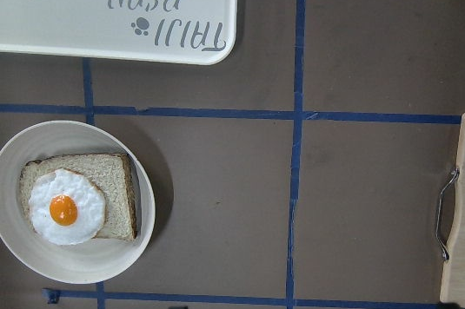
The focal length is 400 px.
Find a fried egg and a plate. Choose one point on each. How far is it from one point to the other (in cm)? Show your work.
Fried egg: at (66, 203), depth ≈ 46.4 cm
Plate: at (91, 261), depth ≈ 50.1 cm
Difference in the image plane ≈ 7.6 cm
Depth difference = 50.1 − 46.4 = 3.7 cm
Distance = √(difference in the image plane² + depth difference²) = √(7.6² + 3.7²) = 8.5 cm
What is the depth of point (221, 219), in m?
0.49
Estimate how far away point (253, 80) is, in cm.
46.1
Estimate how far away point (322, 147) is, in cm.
47.5
